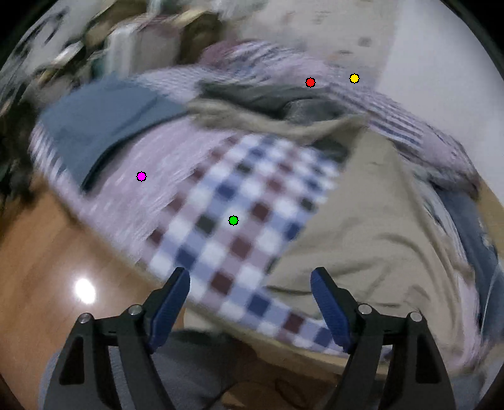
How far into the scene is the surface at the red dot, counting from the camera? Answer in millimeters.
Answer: 718 mm
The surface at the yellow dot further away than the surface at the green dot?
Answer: yes
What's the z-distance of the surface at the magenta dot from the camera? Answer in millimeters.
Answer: 229 mm
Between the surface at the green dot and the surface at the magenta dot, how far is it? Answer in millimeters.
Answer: 139 mm
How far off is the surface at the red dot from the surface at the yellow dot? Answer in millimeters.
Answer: 332 mm
